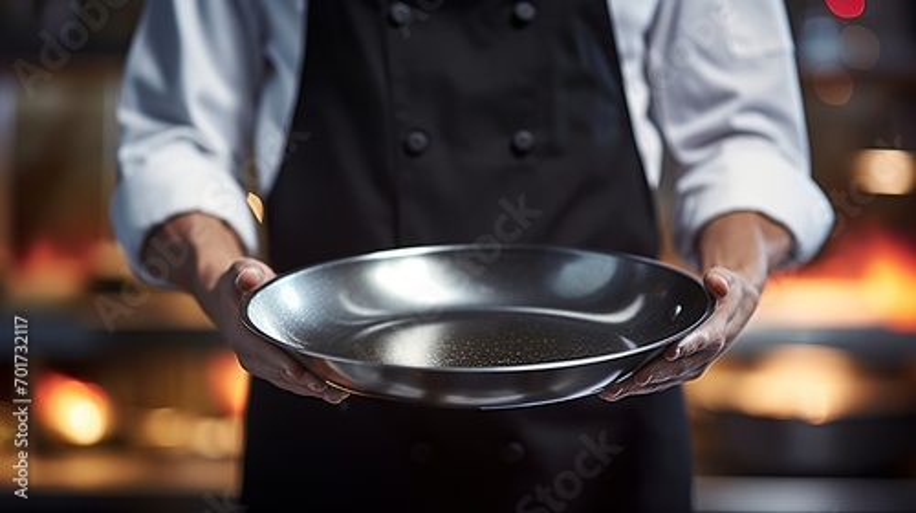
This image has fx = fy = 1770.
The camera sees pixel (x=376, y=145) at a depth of 4 feet.
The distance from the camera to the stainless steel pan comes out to 4 feet.
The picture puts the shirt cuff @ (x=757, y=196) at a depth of 4 feet.
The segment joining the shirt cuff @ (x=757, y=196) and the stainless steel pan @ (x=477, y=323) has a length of 1 foot.
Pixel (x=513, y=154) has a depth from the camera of 4 feet.
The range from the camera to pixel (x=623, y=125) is 4 feet.
